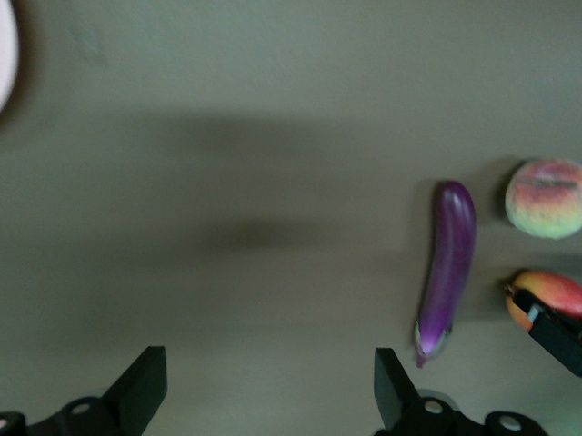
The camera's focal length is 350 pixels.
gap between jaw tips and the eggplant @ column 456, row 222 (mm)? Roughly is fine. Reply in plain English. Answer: Roughly 266 mm.
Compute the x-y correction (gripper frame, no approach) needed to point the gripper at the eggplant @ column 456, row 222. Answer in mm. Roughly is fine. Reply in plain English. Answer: Move 174 mm right and 45 mm up.
